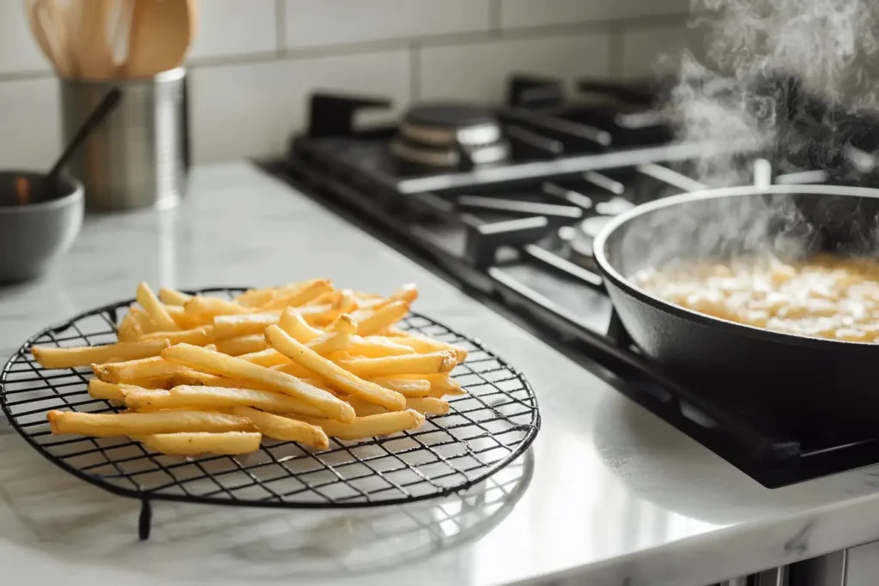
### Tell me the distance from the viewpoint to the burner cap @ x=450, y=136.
Somewhere near 156 centimeters.

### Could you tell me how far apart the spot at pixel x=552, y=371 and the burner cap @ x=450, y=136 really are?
Somewhere around 40 centimeters.

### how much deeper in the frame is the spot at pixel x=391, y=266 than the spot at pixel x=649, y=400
The spot at pixel x=391, y=266 is farther by 21 centimeters.

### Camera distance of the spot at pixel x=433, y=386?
Around 111 centimeters.

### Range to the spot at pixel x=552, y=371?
121 centimeters from the camera.

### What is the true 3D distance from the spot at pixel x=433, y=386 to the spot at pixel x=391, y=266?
Straight line: 29 centimeters.

